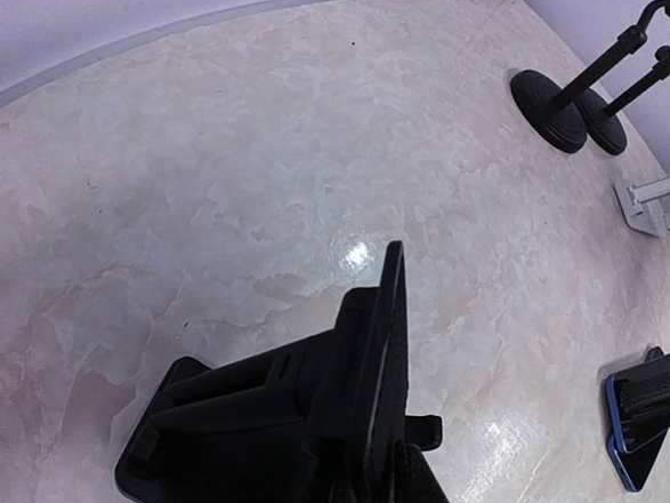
**What's the forward offset of the phone at (635, 465) from the fingertips along the tool axis? (in m) Answer in JSON.**
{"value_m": 0.093}

**How far to the left or right of where the gripper is pointing is the phone at (635, 465)? (in m) Answer in JSON. Count right as positive.**
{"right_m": 0.228}

**Find the gripper-frame vertical offset from the pointing axis to the phone at (635, 465). (in m) Answer in JSON. Count up as positive.**
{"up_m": -0.183}

